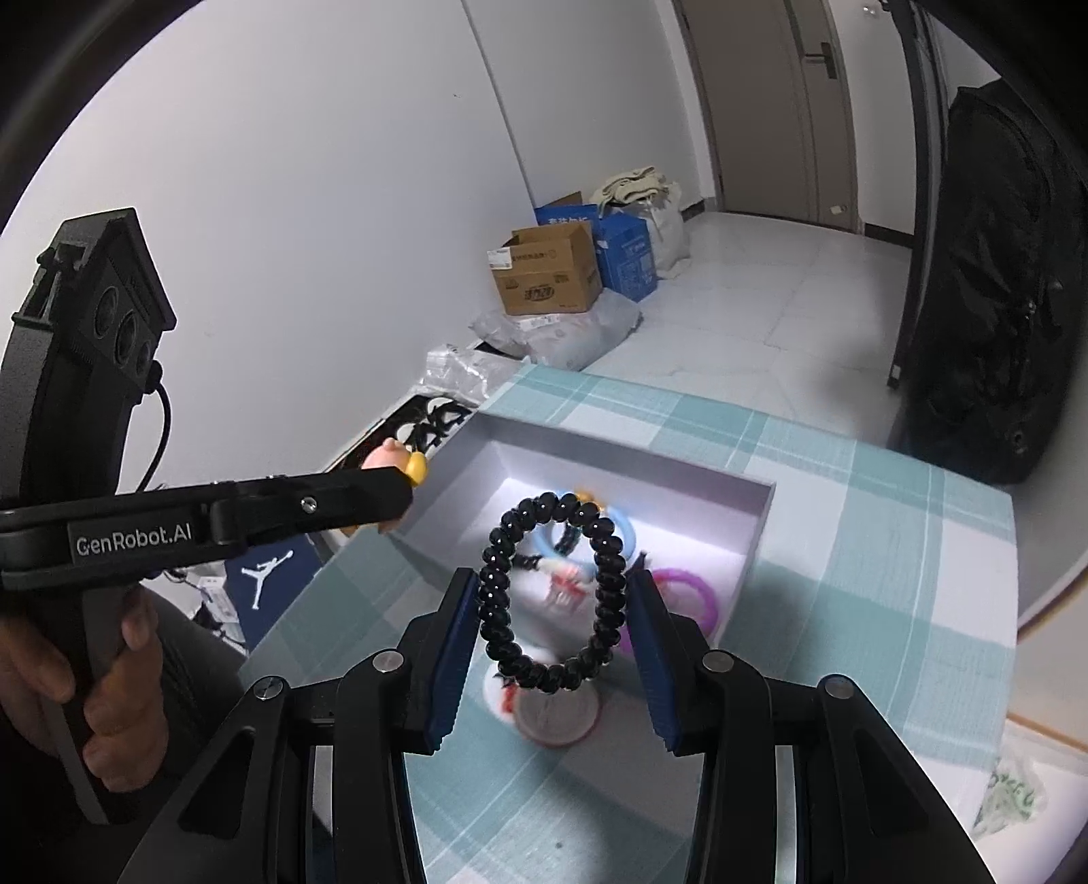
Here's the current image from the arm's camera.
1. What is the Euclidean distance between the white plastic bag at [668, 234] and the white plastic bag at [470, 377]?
approximately 91.4cm
